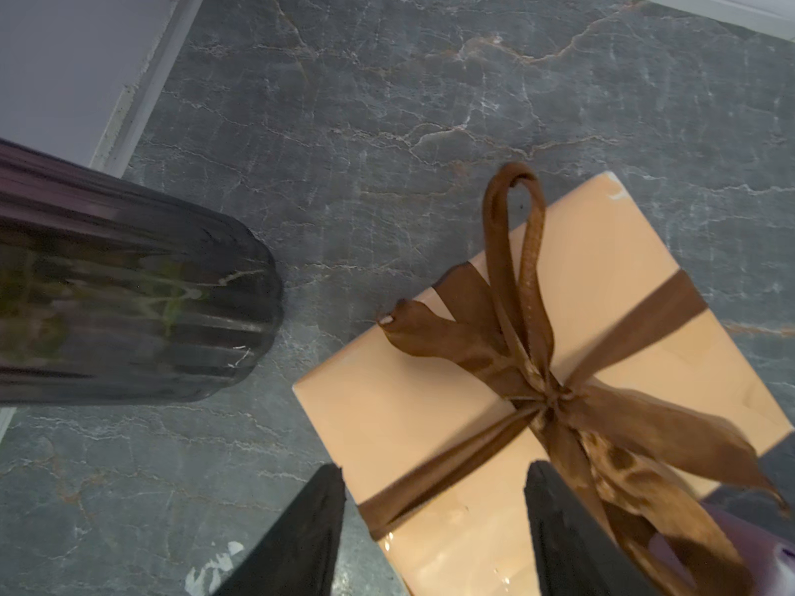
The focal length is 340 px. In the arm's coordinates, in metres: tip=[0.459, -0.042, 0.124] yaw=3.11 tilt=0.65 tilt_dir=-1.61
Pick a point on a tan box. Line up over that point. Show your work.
Tan box: at (400, 412)
Spot straight below the gripper: (427, 443)
Gap right in the picture: about -0.011 m
Gap up in the picture: about 0.012 m
Picture right, in the arm's axes = (cos(yaw), sin(yaw)) = (cos(3.11), sin(3.11)) = (-1.000, 0.032)
Picture up, in the arm's axes = (-sin(yaw), cos(yaw)) = (-0.032, -1.000)
Move = gap right * picture right + gap up * picture up = -0.011 * (-1.000, 0.032) + 0.012 * (-0.032, -1.000) = (0.011, -0.012) m
New position = tip + move = (0.459, -0.042) + (0.011, -0.012) = (0.470, -0.054) m
Distance to move = sqrt(0.011^2 + (-0.012)^2) = 0.016 m
Lined up before the move (within 0.02 m)? 0.016 < 0.02, so yes
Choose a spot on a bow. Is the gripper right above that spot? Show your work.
Bow: at (541, 398)
Spot straight below the gripper: (427, 443)
Gap right in the picture: about 0.045 m
Gap up in the picture: about 0.017 m
Picture right, in the arm's axes = (cos(yaw), sin(yaw)) = (cos(3.11), sin(3.11)) = (-1.000, 0.032)
Picture up, in the arm's axes = (-sin(yaw), cos(yaw)) = (-0.032, -1.000)
Move = gap right * picture right + gap up * picture up = 0.045 * (-1.000, 0.032) + 0.017 * (-0.032, -1.000) = (-0.046, -0.016) m
New position = tip + move = (0.459, -0.042) + (-0.046, -0.016) = (0.413, -0.058) m
Distance to move = sqrt((-0.046)^2 + (-0.016)^2) = 0.049 m
Lined up (within 0.02 m)? 0.049 >= 0.02, so no
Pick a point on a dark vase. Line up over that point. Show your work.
Dark vase: at (101, 309)
Spot straight below the gripper: (427, 443)
Gap right in the picture: about -0.114 m
Gap up in the picture: about 0.049 m
Picture right, in the arm's axes = (cos(yaw), sin(yaw)) = (cos(3.11), sin(3.11)) = (-1.000, 0.032)
Picture up, in the arm's axes = (-sin(yaw), cos(yaw)) = (-0.032, -1.000)
Move = gap right * picture right + gap up * picture up = -0.114 * (-1.000, 0.032) + 0.049 * (-0.032, -1.000) = (0.112, -0.053) m
New position = tip + move = (0.459, -0.042) + (0.112, -0.053) = (0.571, -0.095) m
Distance to move = sqrt(0.112^2 + (-0.053)^2) = 0.124 m
Lined up before the move (within 0.02 m)? 0.124 >= 0.02, so no
